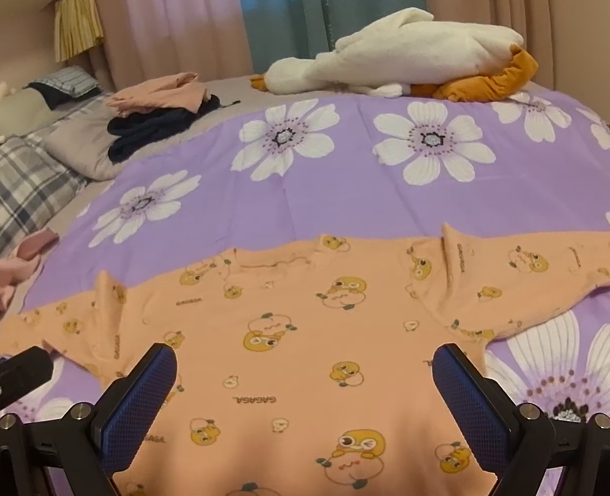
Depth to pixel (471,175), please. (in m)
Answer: 0.435
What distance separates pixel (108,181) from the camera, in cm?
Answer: 74.5
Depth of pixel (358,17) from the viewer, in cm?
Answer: 105.7
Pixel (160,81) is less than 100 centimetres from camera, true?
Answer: yes
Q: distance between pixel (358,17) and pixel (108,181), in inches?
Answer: 46.6
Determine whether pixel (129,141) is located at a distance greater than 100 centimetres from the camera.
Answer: no
